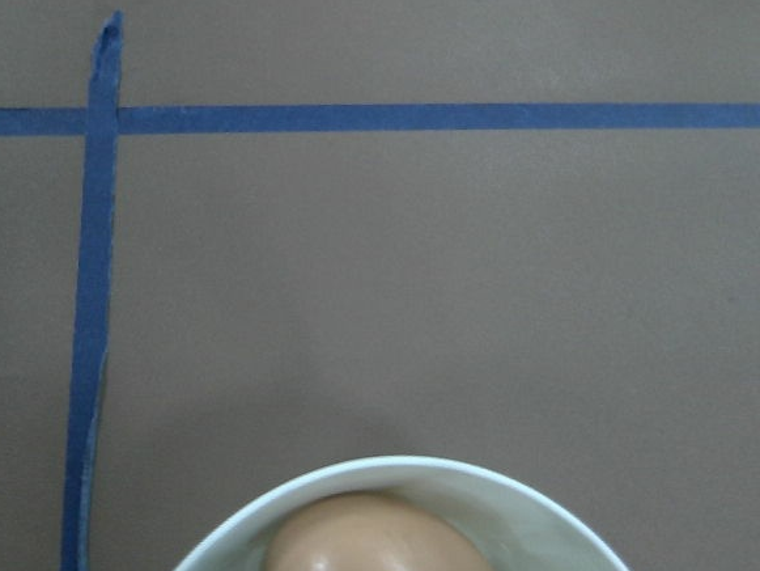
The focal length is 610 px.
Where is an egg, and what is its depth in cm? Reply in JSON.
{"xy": [355, 548], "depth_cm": 14.1}
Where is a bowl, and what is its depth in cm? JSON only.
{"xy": [543, 552], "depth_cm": 15.6}
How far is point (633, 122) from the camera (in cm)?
21.6
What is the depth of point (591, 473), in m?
0.182
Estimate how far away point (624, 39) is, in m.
0.225
